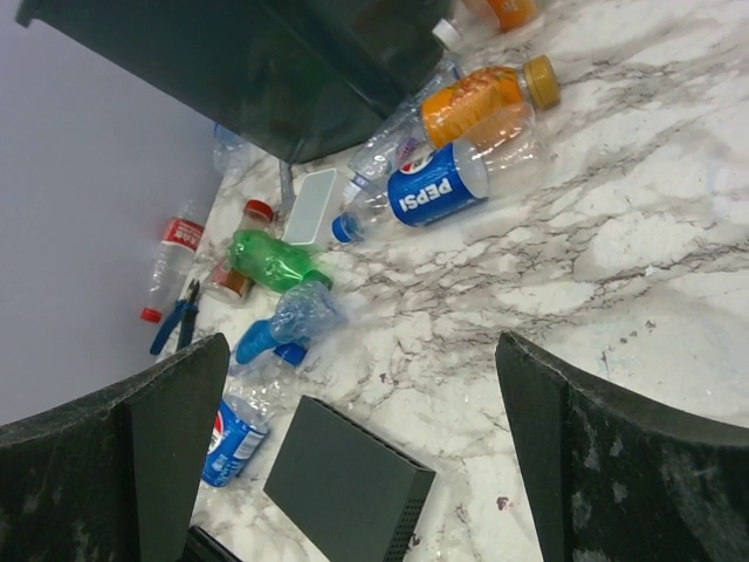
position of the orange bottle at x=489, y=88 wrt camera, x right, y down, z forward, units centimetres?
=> (9.5, -16.6, 38.7)
